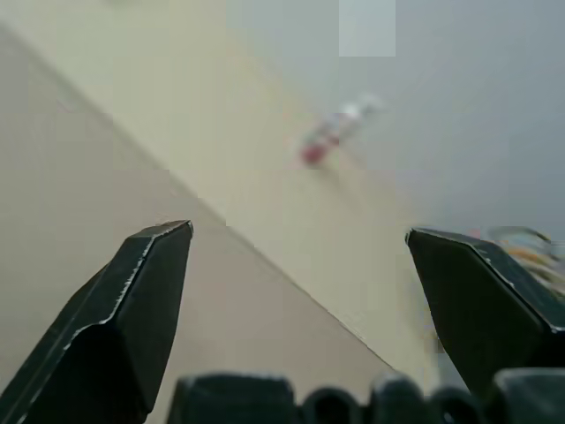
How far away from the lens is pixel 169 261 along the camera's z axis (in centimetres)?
8.1

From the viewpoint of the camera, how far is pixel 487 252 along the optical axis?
0.238ft

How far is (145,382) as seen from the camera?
65 millimetres

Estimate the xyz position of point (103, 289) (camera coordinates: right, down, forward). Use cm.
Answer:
(-3.1, 1.4, 6.2)

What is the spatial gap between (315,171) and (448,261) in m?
0.492

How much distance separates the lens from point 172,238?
0.084 meters

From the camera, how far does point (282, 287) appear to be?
348 mm

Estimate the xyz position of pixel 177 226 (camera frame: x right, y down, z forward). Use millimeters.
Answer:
(-27, 4, 91)

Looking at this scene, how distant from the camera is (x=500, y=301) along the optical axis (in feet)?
0.212

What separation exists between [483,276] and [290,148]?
49.5cm

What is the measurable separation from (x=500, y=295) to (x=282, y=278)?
300mm

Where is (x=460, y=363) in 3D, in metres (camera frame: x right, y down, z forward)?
(0.039, 0.034, 0.076)

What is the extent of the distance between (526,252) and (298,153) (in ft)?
1.104

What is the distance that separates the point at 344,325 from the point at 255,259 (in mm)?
133

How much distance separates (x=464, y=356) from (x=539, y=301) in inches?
0.86

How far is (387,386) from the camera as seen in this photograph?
5.9cm

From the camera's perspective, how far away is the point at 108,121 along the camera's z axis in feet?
1.018

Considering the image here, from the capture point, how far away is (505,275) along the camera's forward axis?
0.066m
